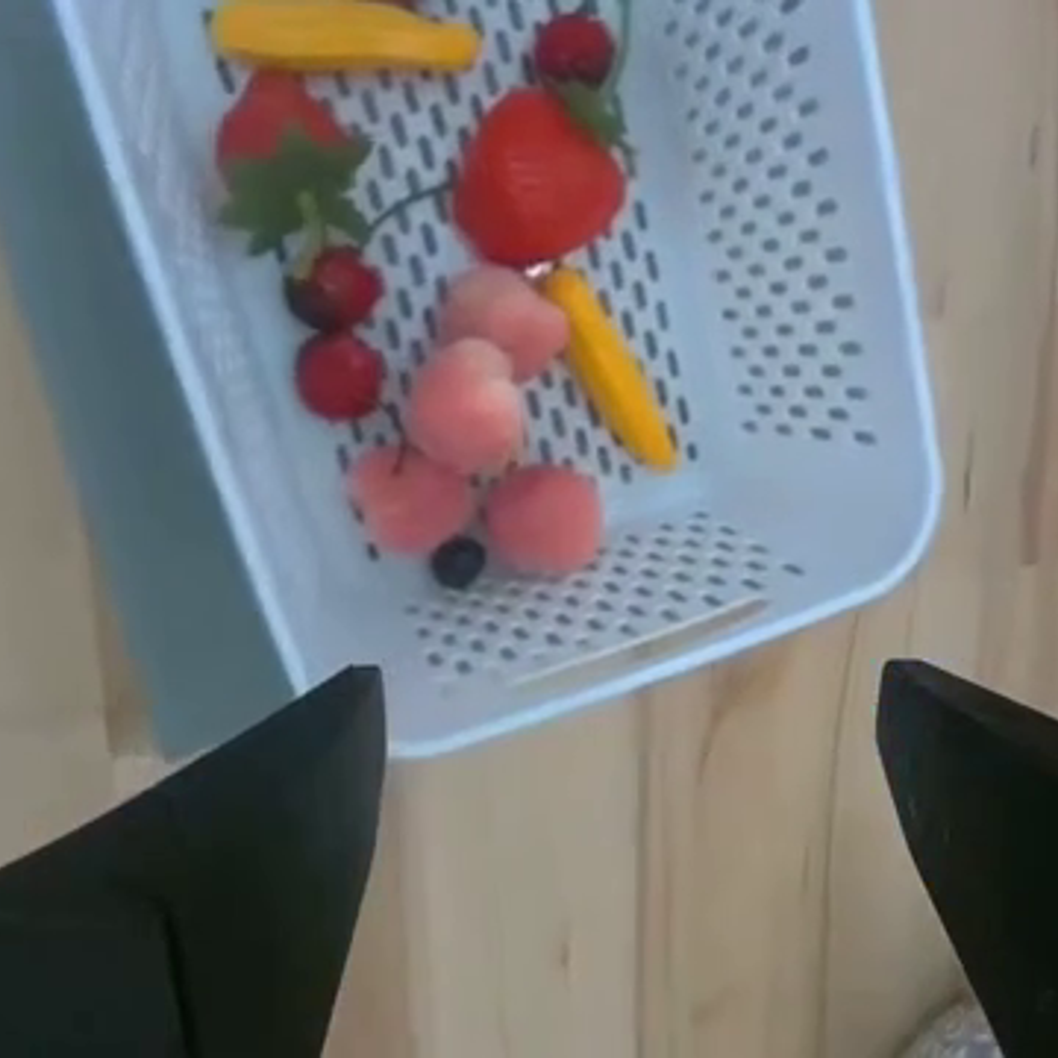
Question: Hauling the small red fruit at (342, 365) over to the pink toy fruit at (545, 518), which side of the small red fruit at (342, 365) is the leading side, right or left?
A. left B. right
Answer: B

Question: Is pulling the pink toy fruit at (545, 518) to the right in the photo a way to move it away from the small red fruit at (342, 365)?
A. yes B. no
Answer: A

